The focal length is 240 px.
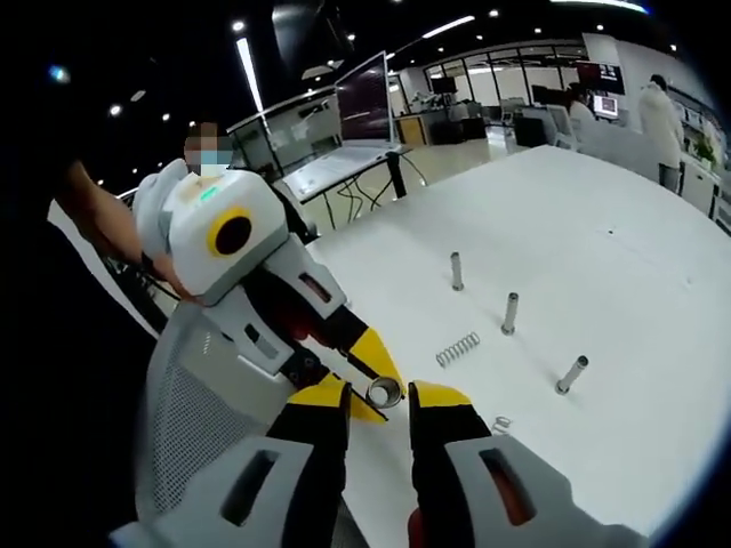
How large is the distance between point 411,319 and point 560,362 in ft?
0.65

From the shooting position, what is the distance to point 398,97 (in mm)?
4477

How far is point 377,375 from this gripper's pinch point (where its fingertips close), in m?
0.01

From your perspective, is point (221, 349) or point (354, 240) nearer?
point (221, 349)

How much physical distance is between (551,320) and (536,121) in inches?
186.54

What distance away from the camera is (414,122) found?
4218 millimetres

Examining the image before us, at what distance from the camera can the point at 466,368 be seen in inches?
9.38

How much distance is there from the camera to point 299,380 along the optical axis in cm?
12.7

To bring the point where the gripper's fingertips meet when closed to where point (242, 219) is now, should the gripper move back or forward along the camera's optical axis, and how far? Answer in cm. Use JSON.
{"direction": "back", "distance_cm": 2.1}

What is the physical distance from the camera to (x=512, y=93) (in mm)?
3464

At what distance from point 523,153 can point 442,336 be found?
88.3 centimetres

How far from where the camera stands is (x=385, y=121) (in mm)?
467

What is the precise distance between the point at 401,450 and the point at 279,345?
0.530ft

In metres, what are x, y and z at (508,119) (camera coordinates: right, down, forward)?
(2.825, -3.385, 3.700)

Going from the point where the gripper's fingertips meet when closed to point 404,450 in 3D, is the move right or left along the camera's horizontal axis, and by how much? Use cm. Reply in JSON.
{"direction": "right", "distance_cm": 2.5}

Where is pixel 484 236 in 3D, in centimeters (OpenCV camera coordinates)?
(19.8, -7.7, 40.1)

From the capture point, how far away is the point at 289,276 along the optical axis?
5.89 inches

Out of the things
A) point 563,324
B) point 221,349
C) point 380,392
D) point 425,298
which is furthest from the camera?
point 425,298

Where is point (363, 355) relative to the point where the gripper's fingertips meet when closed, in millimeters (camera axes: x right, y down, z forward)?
(-11, -16, 13)

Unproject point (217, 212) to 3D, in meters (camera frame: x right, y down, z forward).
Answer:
(-0.073, -0.031, 0.092)

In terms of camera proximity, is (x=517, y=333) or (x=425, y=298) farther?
(x=425, y=298)

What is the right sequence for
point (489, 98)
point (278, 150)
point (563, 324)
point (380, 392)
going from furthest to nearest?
point (278, 150)
point (489, 98)
point (563, 324)
point (380, 392)

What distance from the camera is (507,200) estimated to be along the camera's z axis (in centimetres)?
48.0

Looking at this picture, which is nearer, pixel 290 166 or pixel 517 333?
pixel 517 333

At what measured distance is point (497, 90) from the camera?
11.871 ft

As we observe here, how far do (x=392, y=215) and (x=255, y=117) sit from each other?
5829mm
